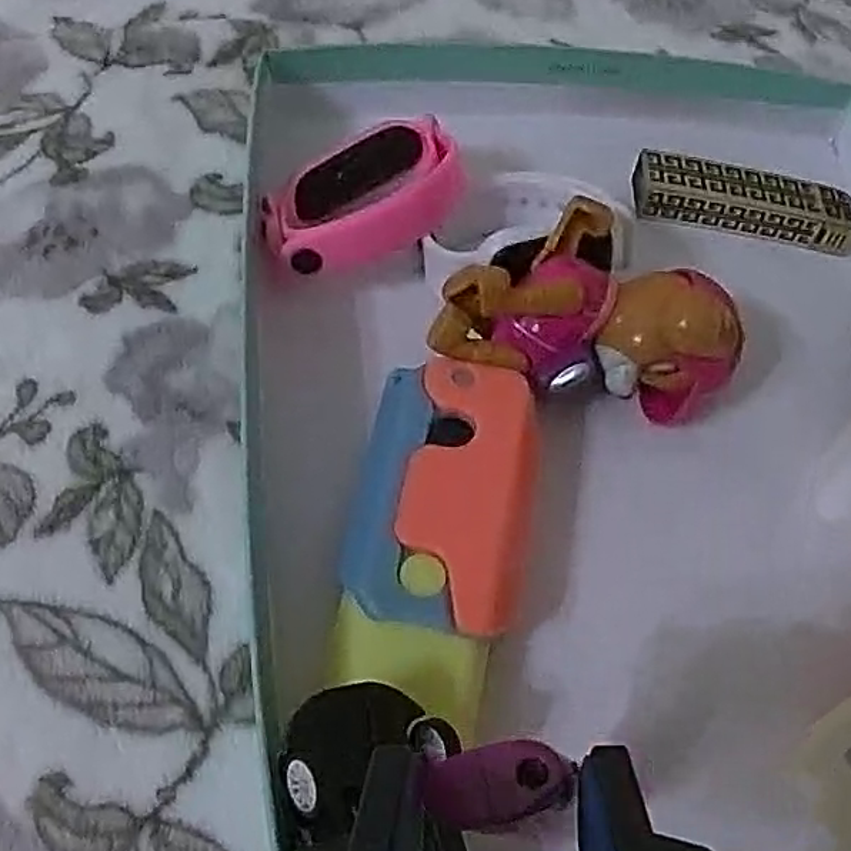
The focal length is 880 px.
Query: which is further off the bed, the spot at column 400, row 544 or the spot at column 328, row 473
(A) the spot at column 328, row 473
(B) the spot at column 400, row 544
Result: B
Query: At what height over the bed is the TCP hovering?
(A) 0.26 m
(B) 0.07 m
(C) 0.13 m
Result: B
